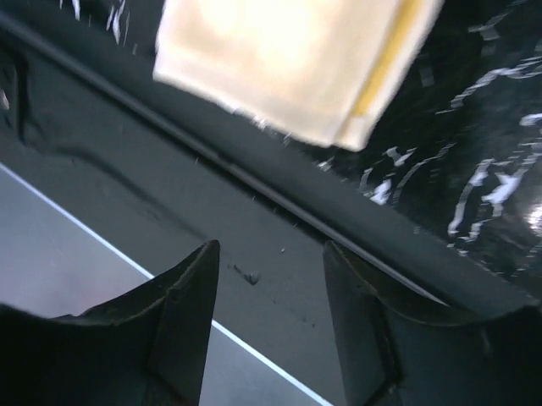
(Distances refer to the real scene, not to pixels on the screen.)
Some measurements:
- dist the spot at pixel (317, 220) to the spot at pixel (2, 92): 11 inches
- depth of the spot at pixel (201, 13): 7 inches
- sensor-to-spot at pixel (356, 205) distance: 8 inches
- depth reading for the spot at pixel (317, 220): 8 inches
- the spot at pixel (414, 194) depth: 7 inches
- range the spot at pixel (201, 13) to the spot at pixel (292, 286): 7 inches
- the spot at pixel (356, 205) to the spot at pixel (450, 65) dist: 3 inches
